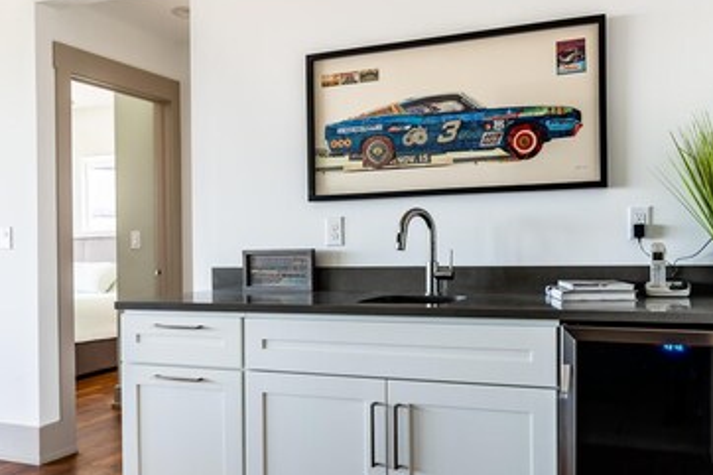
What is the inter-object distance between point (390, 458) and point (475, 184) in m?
1.04

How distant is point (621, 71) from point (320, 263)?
134 cm

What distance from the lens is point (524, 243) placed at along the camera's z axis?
2.34m

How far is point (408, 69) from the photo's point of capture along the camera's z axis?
8.27 ft

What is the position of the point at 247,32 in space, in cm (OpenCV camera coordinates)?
(-46, -87, 286)

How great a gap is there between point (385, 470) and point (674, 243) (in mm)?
1213

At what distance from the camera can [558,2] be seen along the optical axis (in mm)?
2324

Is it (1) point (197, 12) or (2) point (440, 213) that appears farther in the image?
(1) point (197, 12)

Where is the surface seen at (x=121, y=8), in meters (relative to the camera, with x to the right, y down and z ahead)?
(-1.26, -1.22, 3.65)

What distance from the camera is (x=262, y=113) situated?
2.82 meters

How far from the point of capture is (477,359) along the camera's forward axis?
72.2 inches

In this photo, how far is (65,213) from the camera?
11.1 feet

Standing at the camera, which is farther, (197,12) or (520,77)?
(197,12)

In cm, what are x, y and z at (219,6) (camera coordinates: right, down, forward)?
(-59, -99, 291)

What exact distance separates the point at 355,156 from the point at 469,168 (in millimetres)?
473

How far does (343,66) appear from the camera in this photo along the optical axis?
8.67 feet

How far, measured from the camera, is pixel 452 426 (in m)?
1.86

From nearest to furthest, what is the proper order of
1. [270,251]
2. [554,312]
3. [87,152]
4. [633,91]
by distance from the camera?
[554,312] < [633,91] < [270,251] < [87,152]

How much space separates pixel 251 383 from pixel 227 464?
0.29m

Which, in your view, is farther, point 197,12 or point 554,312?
point 197,12

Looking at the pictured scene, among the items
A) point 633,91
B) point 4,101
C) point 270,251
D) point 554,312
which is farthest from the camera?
point 4,101

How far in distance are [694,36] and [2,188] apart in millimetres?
3137

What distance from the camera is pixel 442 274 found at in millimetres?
2372
